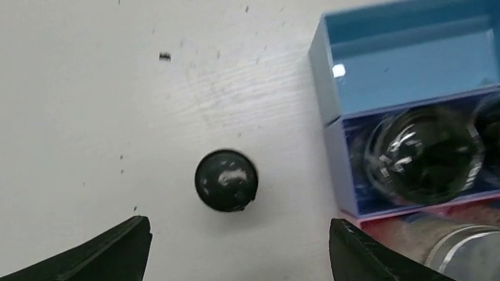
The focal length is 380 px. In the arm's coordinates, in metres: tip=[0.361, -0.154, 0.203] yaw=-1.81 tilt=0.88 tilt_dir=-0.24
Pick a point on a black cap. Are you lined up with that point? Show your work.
Black cap: at (226, 175)
Spot straight below the gripper: (243, 209)
Error right in the image ≈ -0.010 m
Error up in the image ≈ 0.022 m
Image right, in the arm's axes = (cos(yaw), sin(yaw)) = (cos(-1.81), sin(-1.81)) = (-0.237, -0.972)
Image up, in the arm's axes = (-sin(yaw), cos(yaw)) = (0.972, -0.237)
Move = error right × image right + error up × image up = -0.010 × (-0.237, -0.972) + 0.022 × (0.972, -0.237) = (0.024, 0.005) m
Target = tip + move = (0.361, -0.154) + (0.024, 0.005) = (0.385, -0.149) m
Length of the move = √(0.024² + 0.005²) = 0.025 m
Lined up (within 0.02 m)? 0.025 ≥ 0.02, so no
